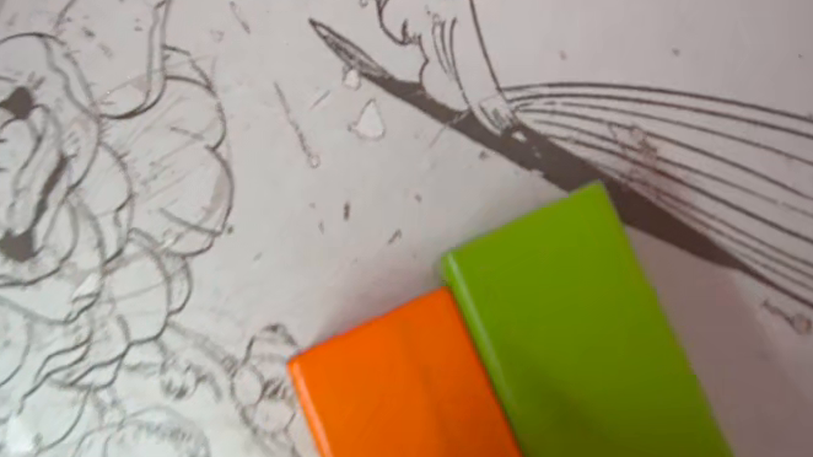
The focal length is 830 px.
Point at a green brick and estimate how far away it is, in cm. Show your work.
Position in the image: (601, 396)
Endpoints: (522, 453), (692, 373)
Apparent span = sqrt((692 - 522)^2 + (453 - 373)^2) = 188 px
Real span ≈ 2.9 cm
Depth = focal length * real span / apparent span = 830 * 2.9 / 188 = 12.8 cm
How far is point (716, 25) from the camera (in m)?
0.169
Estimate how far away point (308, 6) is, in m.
0.177
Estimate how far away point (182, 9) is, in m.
0.180
